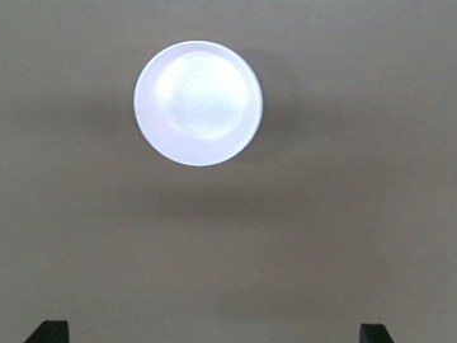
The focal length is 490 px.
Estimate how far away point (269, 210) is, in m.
0.542
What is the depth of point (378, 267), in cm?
56.2
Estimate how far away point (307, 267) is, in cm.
56.0
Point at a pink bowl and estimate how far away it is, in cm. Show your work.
Location: (198, 103)
Opposite edges: (133, 103), (263, 103)
Size in the image = 263 - 133 = 130 px
Actual size ≈ 12.4 cm
Distance from the camera = focal length × actual size / size in the image = 490 × 12.4 / 130 = 46.7 cm
